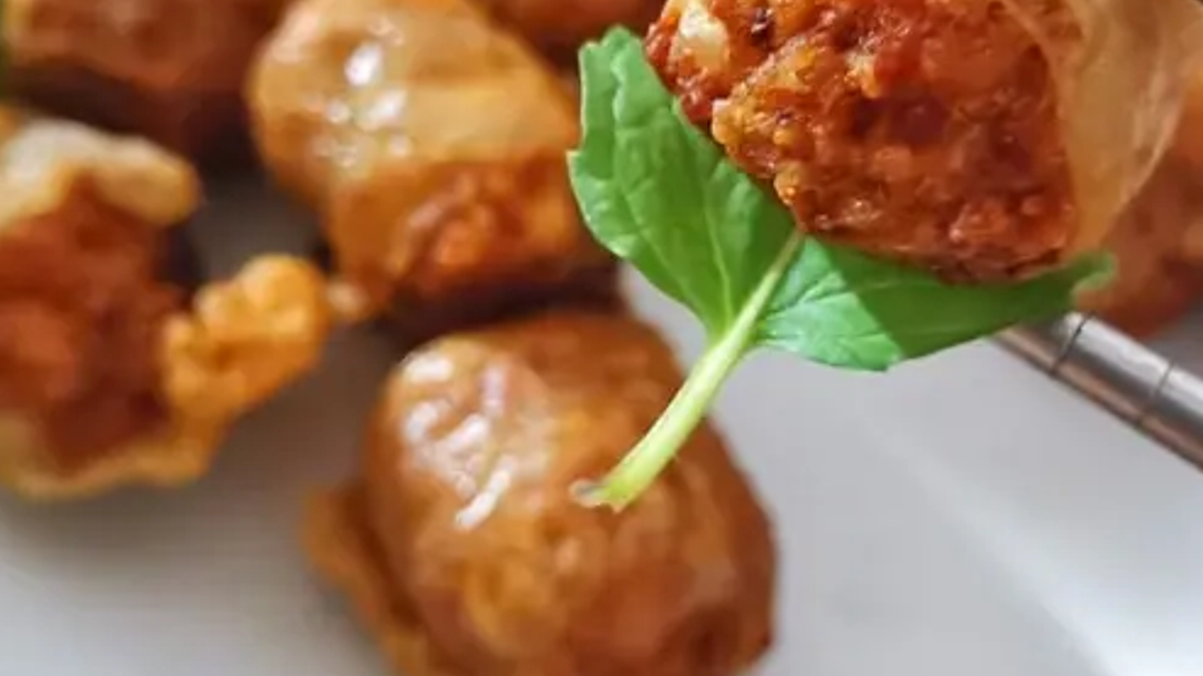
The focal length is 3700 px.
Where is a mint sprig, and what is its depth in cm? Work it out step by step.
Position in the image: (752, 259)
Opposite edges: (572, 172), (1065, 313)
Size in pixels = √((1065 − 572)² + (313 − 172)²) = 513 px
Real size ≈ 3.6 cm
Depth = focal length × real size ÷ size in pixels = 3700 × 3.6 ÷ 513 = 26.0 cm
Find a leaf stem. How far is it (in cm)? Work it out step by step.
Position in the image: (694, 391)
Opposite edges: (608, 506), (806, 237)
Size in pixels = √((806 − 608)² + (506 − 237)²) = 334 px
Real size ≈ 2.3 cm
Depth = focal length × real size ÷ size in pixels = 3700 × 2.3 ÷ 334 = 25.5 cm
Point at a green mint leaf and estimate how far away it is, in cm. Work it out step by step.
Position in the image: (904, 308)
Opposite edges: (762, 318), (1111, 274)
Size in pixels = √((1111 − 762)² + (318 − 274)²) = 352 px
Real size ≈ 2.4 cm
Depth = focal length × real size ÷ size in pixels = 3700 × 2.4 ÷ 352 = 25.2 cm
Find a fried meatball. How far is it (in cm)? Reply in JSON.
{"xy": [926, 45], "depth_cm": 24.4}
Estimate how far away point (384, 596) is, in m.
0.317
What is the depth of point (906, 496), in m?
0.334
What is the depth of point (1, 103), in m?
0.340
